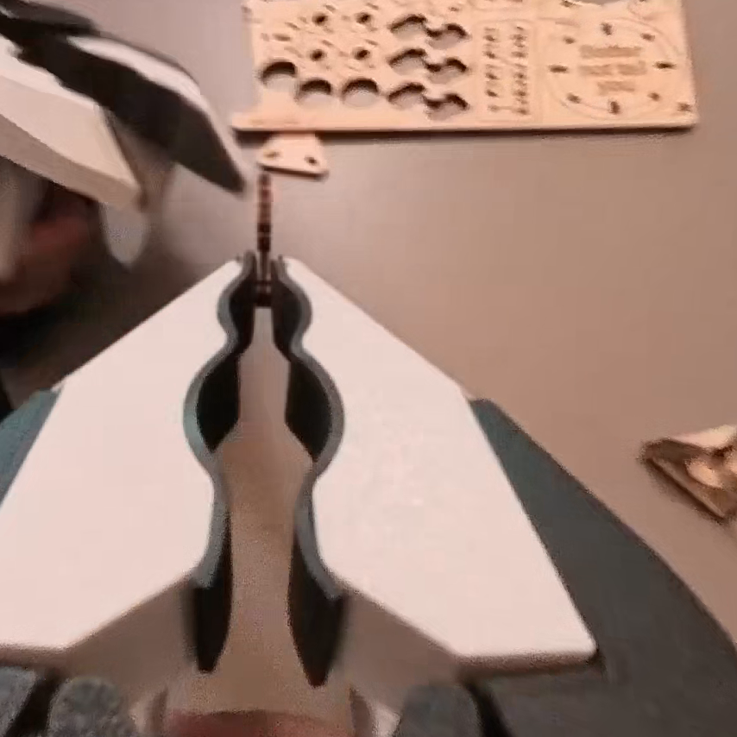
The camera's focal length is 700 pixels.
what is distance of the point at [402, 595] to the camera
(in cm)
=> ~7.2 centimetres
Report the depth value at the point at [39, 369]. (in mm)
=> ~262 millimetres
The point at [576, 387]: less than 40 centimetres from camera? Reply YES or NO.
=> YES
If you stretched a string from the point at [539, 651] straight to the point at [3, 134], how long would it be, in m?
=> ~0.144 metres
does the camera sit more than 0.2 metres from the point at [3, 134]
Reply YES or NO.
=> NO
